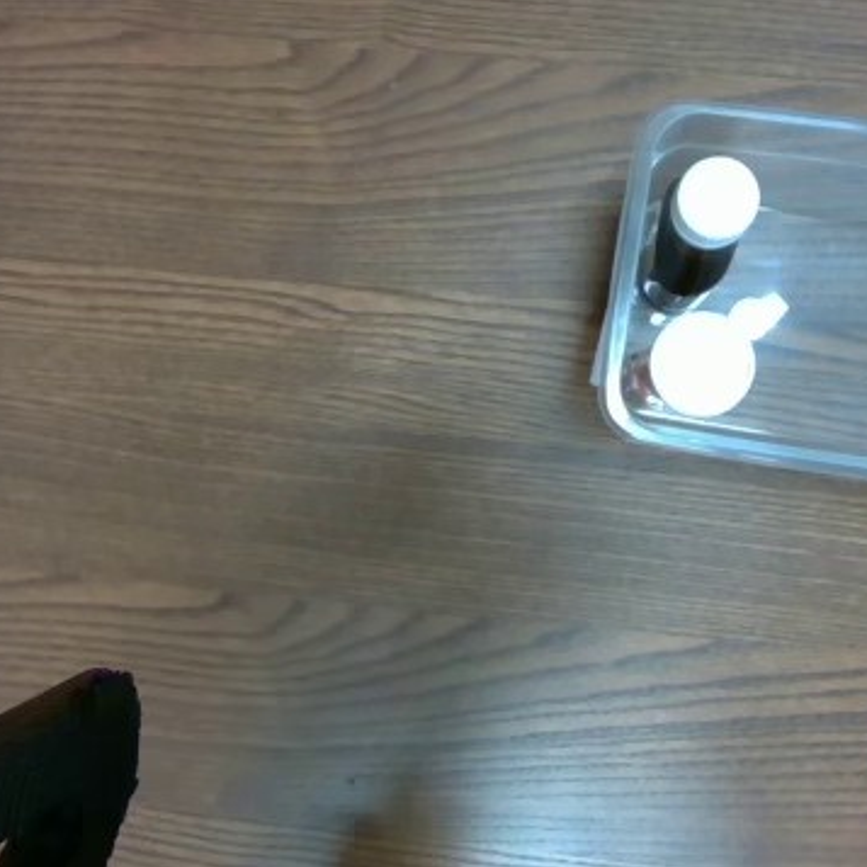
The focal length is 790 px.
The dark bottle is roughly 3 centimeters across.
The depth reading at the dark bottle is 28 centimeters.
